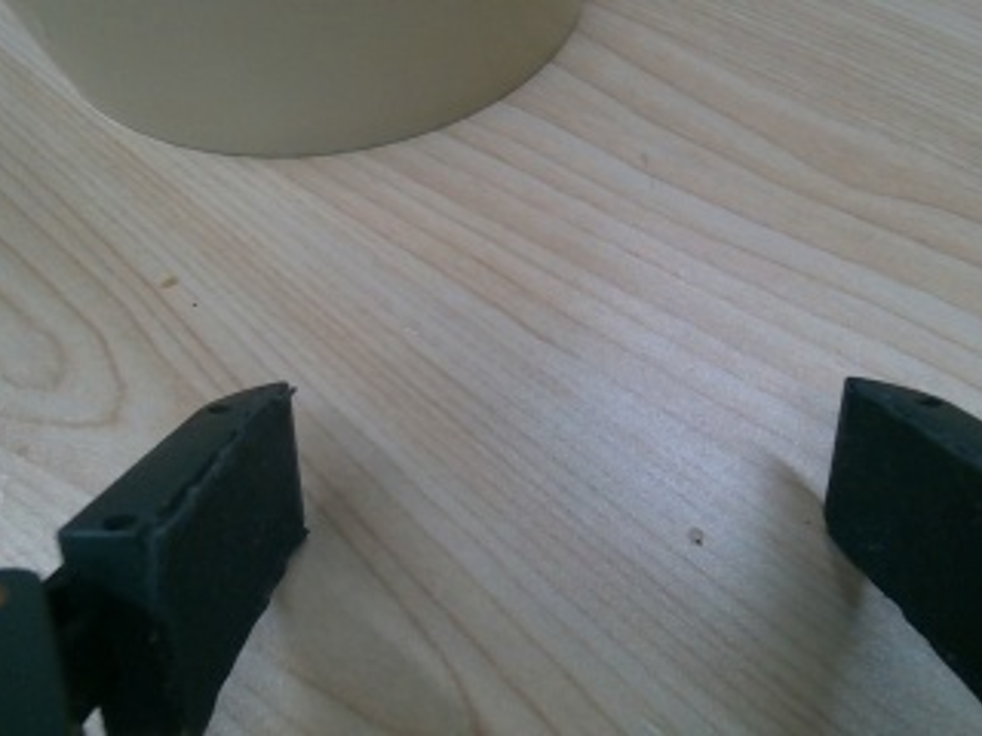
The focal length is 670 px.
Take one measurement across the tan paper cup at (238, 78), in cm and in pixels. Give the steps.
Actual size ≈ 9.3 cm
Edges: (72, 78), (526, 78)
Size in pixels = 526 - 72 = 454 px
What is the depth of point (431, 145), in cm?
14.0
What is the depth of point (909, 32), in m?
0.16
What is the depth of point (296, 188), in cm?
13.4
